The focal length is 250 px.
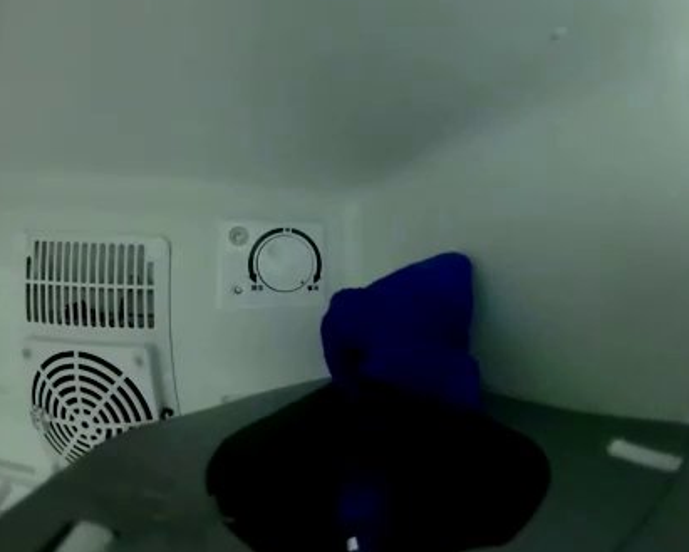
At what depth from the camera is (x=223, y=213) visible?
0.462ft

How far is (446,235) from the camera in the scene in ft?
0.338

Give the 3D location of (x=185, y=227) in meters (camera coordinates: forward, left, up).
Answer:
(0.133, 0.092, 0.026)

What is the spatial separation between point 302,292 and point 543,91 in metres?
0.154

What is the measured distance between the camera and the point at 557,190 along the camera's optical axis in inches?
2.30

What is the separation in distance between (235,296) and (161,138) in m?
0.092

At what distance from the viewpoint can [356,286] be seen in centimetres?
17.1

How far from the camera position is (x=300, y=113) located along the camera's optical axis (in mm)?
81

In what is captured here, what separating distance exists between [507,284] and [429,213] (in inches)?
1.96

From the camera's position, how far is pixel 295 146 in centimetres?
10.5

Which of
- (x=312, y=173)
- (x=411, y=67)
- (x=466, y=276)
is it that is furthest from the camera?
(x=312, y=173)

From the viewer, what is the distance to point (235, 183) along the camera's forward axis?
13.8 centimetres

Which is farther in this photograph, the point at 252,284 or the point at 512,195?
the point at 252,284

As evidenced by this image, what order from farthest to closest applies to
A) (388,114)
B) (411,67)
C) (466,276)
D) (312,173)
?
1. (312,173)
2. (466,276)
3. (388,114)
4. (411,67)

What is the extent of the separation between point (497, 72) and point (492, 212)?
0.047 meters

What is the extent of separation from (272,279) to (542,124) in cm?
15.1

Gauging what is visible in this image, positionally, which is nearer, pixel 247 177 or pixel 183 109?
pixel 183 109

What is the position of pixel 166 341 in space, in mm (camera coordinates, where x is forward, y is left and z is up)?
(130, 101, -39)

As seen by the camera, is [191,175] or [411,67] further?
[191,175]

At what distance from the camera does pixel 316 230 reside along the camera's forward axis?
163 millimetres

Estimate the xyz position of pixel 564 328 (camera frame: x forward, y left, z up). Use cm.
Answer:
(6.0, -6.5, -1.7)

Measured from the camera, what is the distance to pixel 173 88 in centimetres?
6.2

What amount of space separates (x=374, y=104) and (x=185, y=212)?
0.394ft
